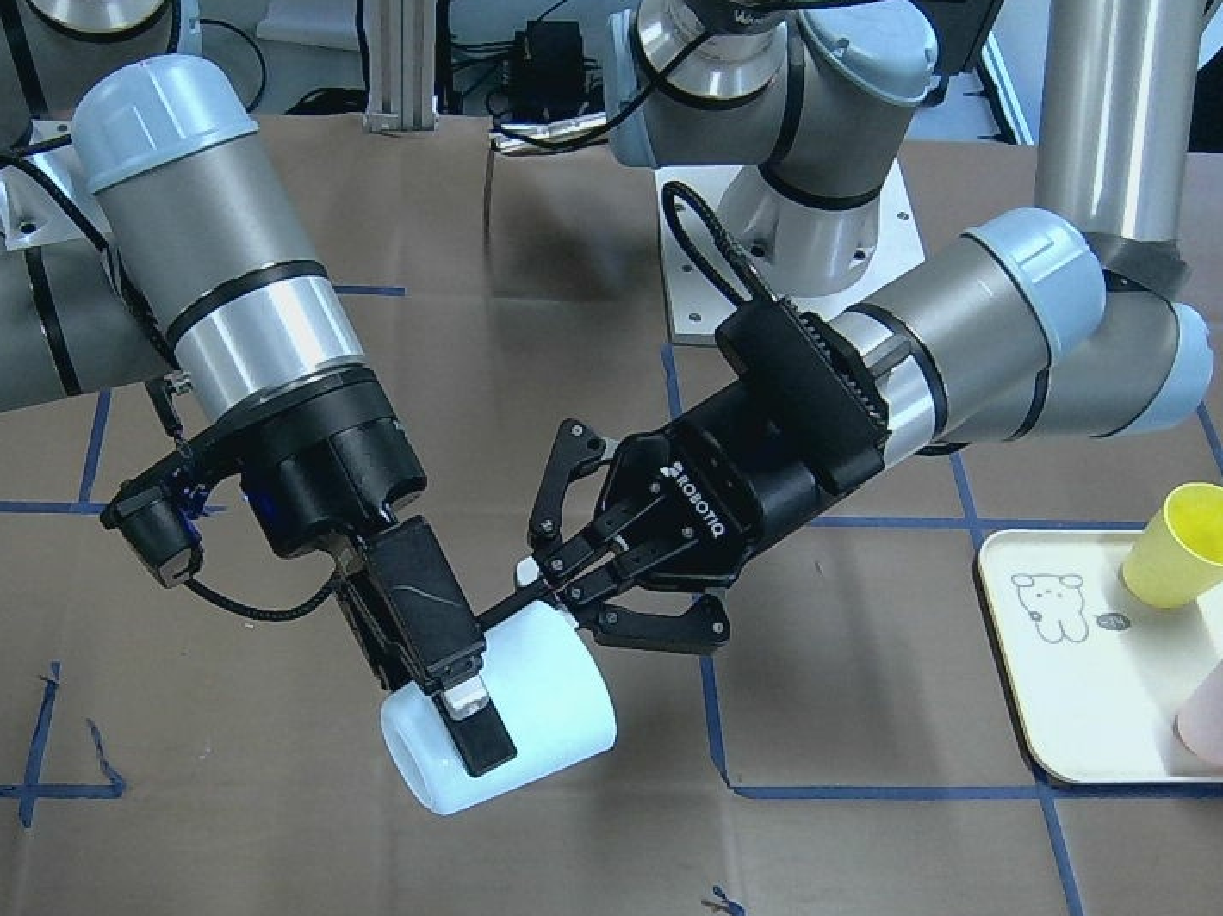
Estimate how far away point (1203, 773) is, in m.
0.88
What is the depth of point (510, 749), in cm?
49.4
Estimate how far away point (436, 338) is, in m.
1.07
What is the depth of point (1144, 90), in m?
0.62
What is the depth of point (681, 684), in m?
0.91
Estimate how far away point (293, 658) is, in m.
0.90
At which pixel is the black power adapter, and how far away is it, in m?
(555, 74), 2.210 m
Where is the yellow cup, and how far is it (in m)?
(1199, 538), 0.935 m
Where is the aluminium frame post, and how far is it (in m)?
(402, 19), 1.093 m
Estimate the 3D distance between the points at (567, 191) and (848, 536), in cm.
43.0
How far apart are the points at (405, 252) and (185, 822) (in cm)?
57.1
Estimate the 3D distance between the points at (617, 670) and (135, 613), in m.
0.37
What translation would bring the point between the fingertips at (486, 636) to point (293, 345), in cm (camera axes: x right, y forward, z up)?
-8.0, -5.0, 12.1
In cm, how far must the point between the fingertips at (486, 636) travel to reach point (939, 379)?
23.6
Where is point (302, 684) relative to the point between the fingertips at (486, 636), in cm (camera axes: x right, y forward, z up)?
-13.7, 34.6, -4.2
